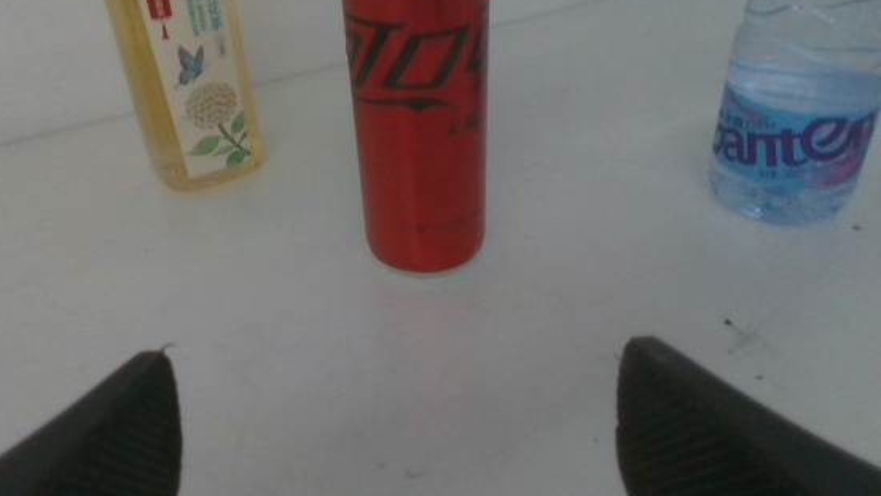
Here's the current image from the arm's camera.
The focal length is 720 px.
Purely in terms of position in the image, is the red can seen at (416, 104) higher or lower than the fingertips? higher
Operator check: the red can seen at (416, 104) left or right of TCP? right
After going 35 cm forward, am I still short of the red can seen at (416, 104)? no
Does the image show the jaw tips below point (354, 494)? no
